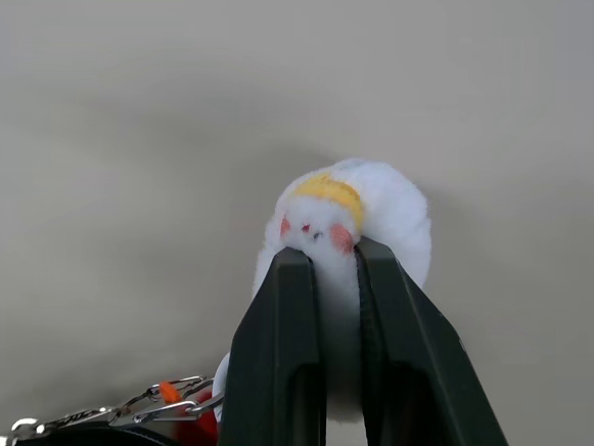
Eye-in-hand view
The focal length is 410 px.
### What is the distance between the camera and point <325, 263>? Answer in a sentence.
That's 7.9 cm.

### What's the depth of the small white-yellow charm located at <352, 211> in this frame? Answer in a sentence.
I'd estimate 8.5 cm.

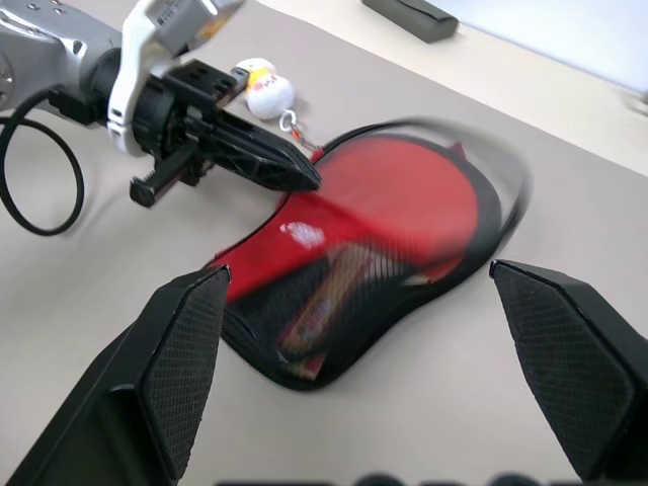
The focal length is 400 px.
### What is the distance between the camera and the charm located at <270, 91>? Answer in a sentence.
That's 39.8 cm.

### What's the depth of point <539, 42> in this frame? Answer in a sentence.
I'd estimate 63.7 cm.

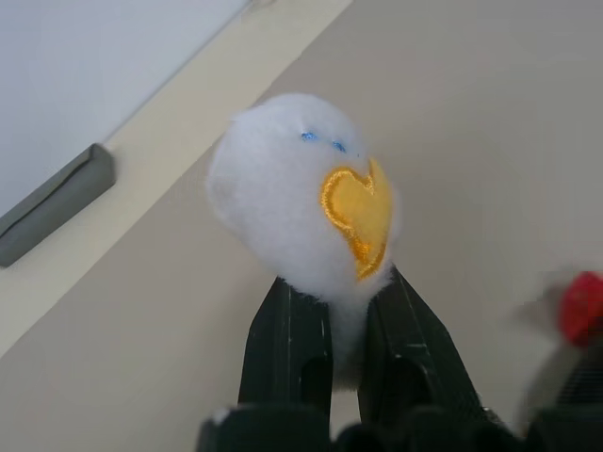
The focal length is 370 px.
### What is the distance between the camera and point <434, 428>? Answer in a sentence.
That's 5.4 cm.

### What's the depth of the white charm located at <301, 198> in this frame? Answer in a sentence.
I'd estimate 6.9 cm.

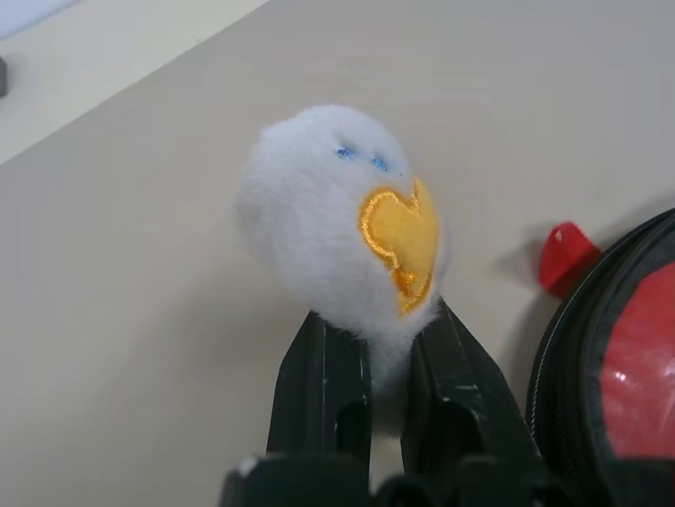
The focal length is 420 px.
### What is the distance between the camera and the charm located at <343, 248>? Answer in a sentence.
That's 6.6 cm.

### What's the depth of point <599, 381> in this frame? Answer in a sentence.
I'd estimate 12.6 cm.

